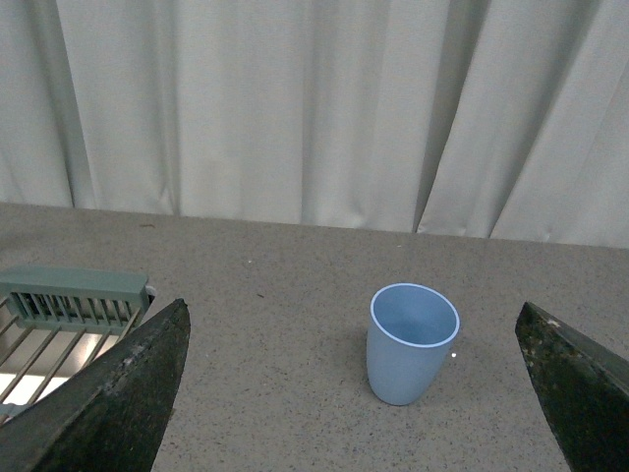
1. Estimate the physical length of the blue cup from the picture. (Unit: cm)
11.8
2. What's the actual width across the blue cup? (Unit: cm)
6.9
